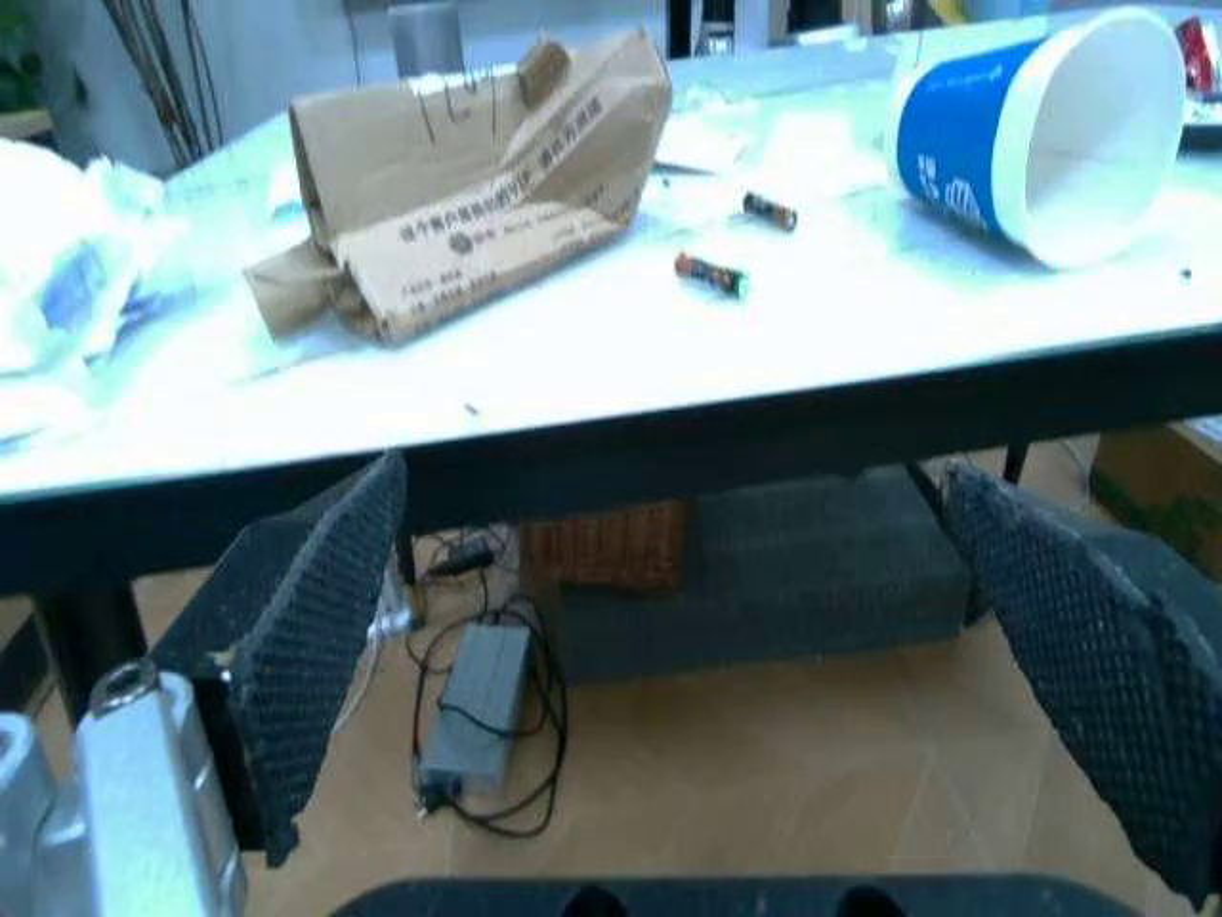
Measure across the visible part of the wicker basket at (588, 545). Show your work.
Physical span ≈ 29.3 cm
Edge pixels: (522, 545), (682, 545)
Span in the image = 682 - 522 = 160 px
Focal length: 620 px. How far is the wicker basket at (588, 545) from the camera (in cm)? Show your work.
Depth = focal length · physical span / span in the image = 620 · 29.3 / 160 = 113.5 cm
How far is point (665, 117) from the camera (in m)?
0.36
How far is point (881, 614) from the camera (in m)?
1.16
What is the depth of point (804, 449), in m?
0.27
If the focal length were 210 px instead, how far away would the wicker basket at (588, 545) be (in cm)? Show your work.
Depth = focal length · physical span / span in the image = 210 · 29.3 / 160 = 38.5 cm
